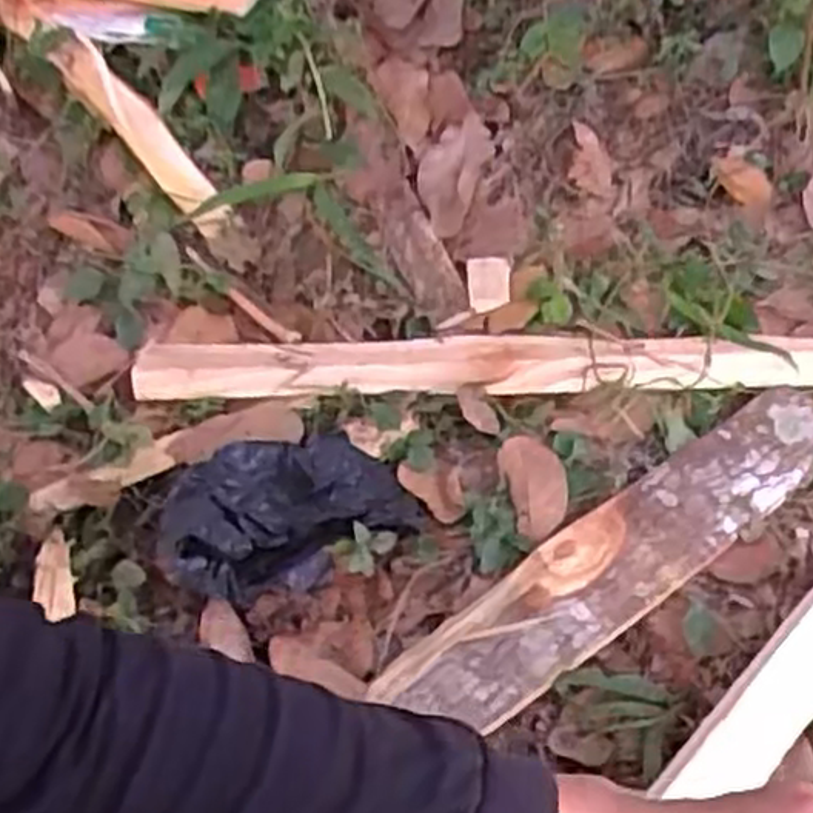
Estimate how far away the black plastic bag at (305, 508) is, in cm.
85.0
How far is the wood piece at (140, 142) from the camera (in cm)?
106.9
